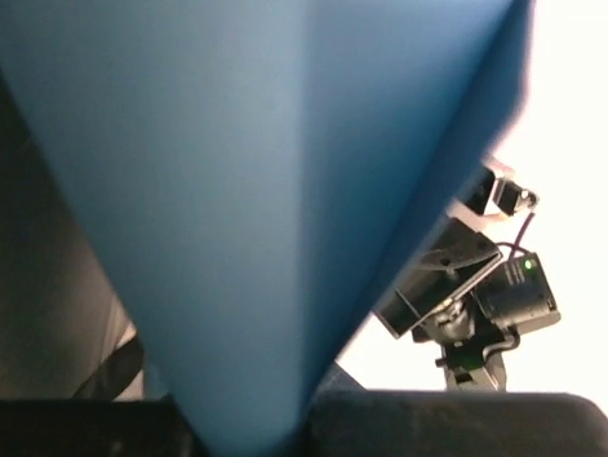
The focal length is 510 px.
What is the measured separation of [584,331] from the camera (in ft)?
2.69

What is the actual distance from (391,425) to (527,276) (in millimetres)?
445

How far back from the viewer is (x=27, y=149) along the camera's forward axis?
0.422ft

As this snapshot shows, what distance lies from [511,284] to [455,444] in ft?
1.45

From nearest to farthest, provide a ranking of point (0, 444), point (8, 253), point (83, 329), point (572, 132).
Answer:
1. point (0, 444)
2. point (8, 253)
3. point (83, 329)
4. point (572, 132)

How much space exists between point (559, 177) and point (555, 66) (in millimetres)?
169

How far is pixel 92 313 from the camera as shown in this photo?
23.5cm

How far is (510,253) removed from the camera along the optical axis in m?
0.45

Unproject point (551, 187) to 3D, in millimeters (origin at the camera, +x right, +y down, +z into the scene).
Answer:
(387, -63, 809)

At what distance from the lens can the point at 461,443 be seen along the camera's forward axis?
0.03 meters

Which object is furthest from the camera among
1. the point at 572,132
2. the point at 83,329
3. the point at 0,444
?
the point at 572,132

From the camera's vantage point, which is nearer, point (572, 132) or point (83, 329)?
point (83, 329)

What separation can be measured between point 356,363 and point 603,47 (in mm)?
630

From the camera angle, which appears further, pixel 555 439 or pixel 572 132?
pixel 572 132

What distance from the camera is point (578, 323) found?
820mm

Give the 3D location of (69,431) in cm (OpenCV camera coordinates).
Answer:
(-1.5, 1.3, 3.2)

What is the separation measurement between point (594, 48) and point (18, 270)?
0.87 m

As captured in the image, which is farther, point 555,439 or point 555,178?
point 555,178

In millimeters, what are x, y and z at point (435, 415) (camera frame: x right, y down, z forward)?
(9, 12, 33)

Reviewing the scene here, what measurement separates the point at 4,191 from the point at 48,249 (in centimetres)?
4.2

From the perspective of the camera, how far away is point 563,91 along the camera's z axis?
31.32 inches

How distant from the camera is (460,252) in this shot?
378mm

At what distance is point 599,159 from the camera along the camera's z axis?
79.4 cm
